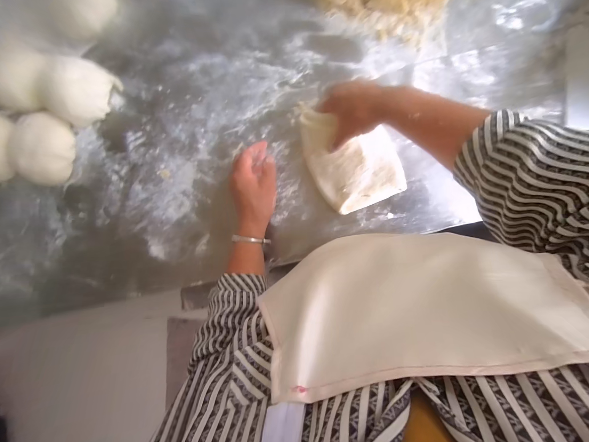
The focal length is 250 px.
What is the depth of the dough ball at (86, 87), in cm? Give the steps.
Edge pixels: (43, 73), (110, 109)
Real size ≈ 14.7 cm
Apparent size = √((110 − 43)² + (109 − 73)²) = 76 px
Distance = focal length × real size ÷ apparent size = 250 × 14.7 ÷ 76 = 48.4 cm
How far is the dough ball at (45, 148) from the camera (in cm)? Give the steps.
Edge pixels: (41, 111), (41, 184)
Real size ≈ 14.2 cm
Apparent size = 184 − 111 = 73 px
Distance = focal length × real size ÷ apparent size = 250 × 14.2 ÷ 73 = 48.6 cm
